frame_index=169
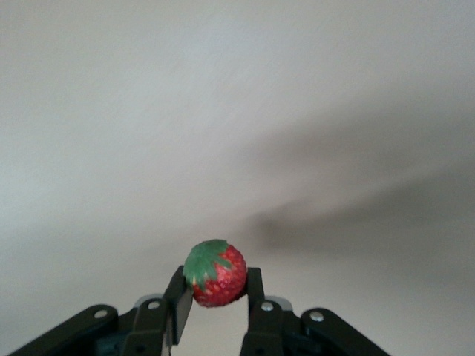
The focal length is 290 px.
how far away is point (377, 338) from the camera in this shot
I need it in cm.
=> 22.2 cm
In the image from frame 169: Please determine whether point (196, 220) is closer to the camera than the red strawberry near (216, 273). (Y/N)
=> N
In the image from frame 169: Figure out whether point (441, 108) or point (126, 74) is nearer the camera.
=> point (441, 108)
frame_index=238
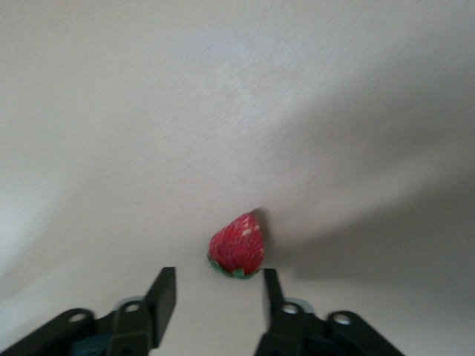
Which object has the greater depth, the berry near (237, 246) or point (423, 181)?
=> the berry near (237, 246)
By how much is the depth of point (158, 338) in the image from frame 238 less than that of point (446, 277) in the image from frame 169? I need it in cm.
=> 7.7 cm
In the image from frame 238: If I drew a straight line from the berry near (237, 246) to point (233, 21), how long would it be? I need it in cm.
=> 12.4 cm
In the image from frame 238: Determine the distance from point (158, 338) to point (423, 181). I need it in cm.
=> 14.6 cm
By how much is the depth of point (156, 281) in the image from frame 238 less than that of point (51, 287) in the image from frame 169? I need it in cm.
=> 12.9 cm
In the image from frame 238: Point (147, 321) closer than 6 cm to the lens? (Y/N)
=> N
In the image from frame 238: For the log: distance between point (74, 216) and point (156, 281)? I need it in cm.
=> 12.1 cm
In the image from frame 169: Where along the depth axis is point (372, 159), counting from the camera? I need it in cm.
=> 19.4 cm
